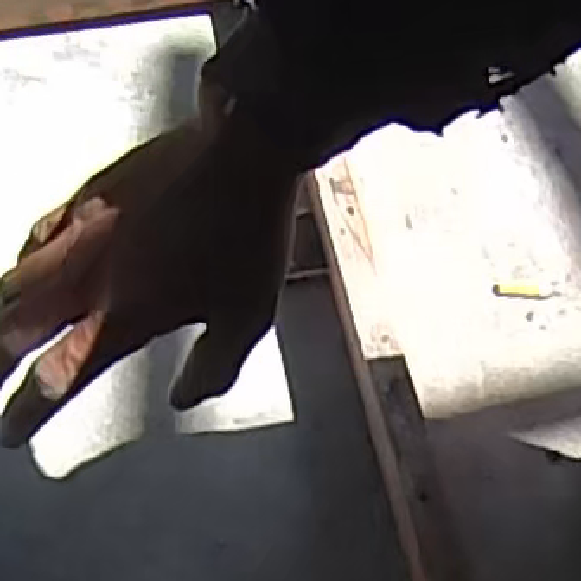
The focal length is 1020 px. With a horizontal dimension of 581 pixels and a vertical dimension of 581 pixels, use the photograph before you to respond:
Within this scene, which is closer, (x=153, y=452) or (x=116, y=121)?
(x=153, y=452)

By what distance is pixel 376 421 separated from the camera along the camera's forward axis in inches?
23.46

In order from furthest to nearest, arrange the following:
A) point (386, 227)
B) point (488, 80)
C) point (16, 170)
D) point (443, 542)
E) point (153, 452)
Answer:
point (16, 170) → point (386, 227) → point (153, 452) → point (443, 542) → point (488, 80)

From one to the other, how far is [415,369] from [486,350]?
0.050 meters

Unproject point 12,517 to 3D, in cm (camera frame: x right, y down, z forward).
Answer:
(-16.1, 13.2, 59.4)

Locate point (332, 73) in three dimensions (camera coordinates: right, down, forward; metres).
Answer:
(0.016, -0.083, 0.395)

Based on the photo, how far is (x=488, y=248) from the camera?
732mm

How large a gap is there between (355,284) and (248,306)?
0.233m

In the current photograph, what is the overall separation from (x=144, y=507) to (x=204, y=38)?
40.0cm

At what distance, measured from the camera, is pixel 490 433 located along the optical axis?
0.645 meters

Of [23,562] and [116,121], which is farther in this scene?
[116,121]

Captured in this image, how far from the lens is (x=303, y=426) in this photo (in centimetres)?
64.4

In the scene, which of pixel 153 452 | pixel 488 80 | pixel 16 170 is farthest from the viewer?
pixel 16 170

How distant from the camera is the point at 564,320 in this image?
2.283 ft

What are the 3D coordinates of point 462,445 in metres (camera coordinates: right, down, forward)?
(0.098, 0.089, 0.638)

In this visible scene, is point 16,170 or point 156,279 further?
point 16,170

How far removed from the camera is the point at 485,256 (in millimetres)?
729

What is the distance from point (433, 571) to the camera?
555 millimetres

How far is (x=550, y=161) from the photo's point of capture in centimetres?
77.9

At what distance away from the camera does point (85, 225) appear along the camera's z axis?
428 millimetres

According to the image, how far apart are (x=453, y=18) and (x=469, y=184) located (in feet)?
1.236

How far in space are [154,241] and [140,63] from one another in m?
0.426

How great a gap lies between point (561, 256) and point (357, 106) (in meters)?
0.362
